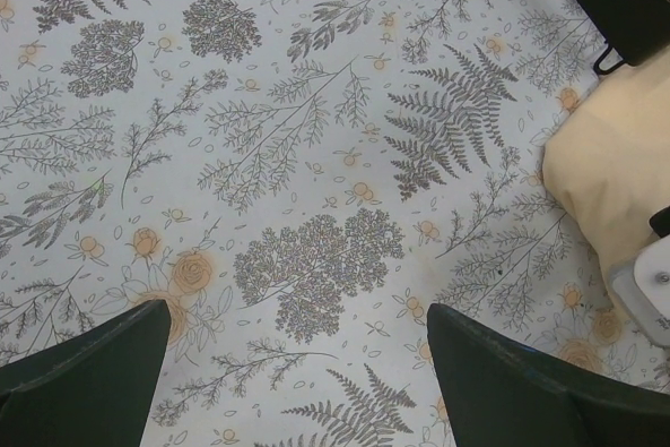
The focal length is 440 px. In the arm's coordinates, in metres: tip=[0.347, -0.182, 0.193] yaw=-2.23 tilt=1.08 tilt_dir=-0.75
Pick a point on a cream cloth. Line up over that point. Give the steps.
Cream cloth: at (607, 161)
Going straight down, the gripper lands at: (260, 329)
Gap right in the image: about 0.263 m
Gap up in the image: about 0.132 m
Image right, in the arm's axes = (cos(yaw), sin(yaw)) = (cos(-2.23), sin(-2.23)) = (-0.612, -0.790)
Image up, in the arm's axes = (-sin(yaw), cos(yaw)) = (0.790, -0.612)
Move = gap right * image right + gap up * image up = 0.263 * (-0.612, -0.790) + 0.132 * (0.790, -0.612) = (-0.057, -0.289) m
Target = tip + move = (0.347, -0.182) + (-0.057, -0.289) = (0.290, -0.471) m
Distance to move = sqrt((-0.057)^2 + (-0.289)^2) = 0.295 m
Lined up before moving (within 0.02 m)? 0.295 >= 0.02, so no
